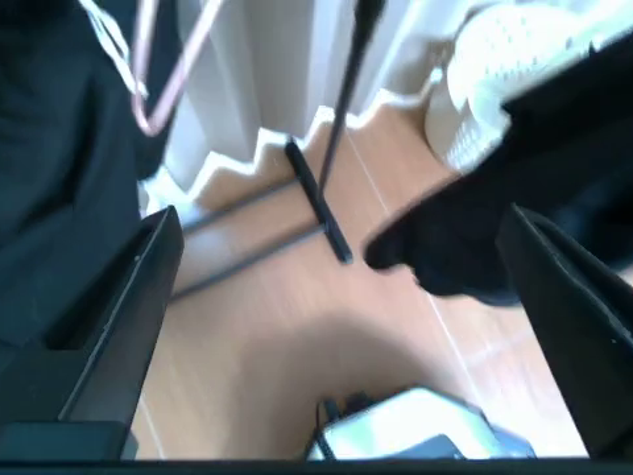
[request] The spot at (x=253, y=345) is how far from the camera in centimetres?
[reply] It's 116.5 cm away.
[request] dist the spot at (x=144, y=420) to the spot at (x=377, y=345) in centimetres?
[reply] Just about 64.1 cm.
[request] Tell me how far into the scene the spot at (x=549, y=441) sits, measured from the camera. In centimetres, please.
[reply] I'd estimate 117.1 cm.
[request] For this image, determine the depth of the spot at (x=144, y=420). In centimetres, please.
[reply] That's 110.4 cm.
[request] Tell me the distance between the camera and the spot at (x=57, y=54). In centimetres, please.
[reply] Looks like 33.2 cm.
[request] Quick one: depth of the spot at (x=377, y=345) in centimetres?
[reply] About 119.1 cm.
